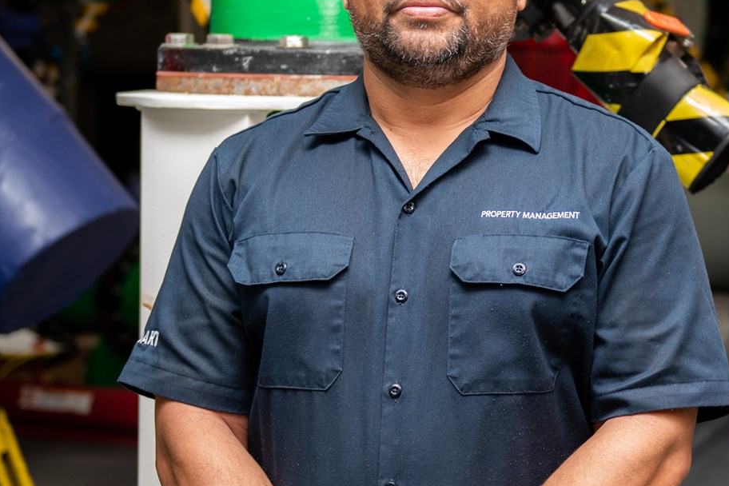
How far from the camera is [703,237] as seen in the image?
20.8 ft

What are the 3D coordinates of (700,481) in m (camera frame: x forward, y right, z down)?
(4.70, 1.14, 0.81)

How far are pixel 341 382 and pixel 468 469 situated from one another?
166 mm

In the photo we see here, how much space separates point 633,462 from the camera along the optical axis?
1.45m

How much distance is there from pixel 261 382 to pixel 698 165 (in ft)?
2.29

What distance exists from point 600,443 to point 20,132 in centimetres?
161

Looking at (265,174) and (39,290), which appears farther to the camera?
(39,290)

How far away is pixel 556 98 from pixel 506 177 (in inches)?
5.5

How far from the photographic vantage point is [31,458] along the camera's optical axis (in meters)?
4.94

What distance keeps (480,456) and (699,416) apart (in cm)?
25

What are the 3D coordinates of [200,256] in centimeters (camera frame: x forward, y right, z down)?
(161, -18, 1)

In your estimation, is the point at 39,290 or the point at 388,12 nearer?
the point at 388,12

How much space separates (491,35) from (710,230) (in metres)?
4.97

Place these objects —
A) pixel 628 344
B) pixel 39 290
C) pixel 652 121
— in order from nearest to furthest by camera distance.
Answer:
pixel 628 344, pixel 652 121, pixel 39 290

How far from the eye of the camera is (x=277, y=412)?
1.57 metres

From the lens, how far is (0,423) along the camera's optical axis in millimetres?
3353

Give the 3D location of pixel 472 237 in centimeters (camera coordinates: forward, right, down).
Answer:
(150, 12, -1)

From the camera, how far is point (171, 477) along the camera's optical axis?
1599mm

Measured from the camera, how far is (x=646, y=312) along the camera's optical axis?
1478 mm

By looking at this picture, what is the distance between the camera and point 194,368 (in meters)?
1.60

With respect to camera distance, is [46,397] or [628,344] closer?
[628,344]

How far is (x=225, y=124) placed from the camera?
2047 mm

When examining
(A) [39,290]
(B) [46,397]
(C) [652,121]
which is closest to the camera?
(C) [652,121]
